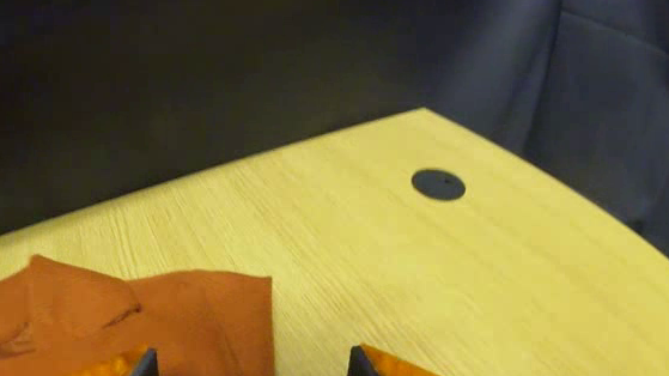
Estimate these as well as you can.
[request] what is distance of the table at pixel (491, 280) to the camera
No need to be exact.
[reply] 263 mm.
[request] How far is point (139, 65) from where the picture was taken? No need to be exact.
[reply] 224 mm.
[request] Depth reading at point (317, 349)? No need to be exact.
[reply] 208 mm.
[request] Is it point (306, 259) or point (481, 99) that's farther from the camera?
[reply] Point (481, 99).
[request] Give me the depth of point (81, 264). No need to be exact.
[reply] 242 mm.
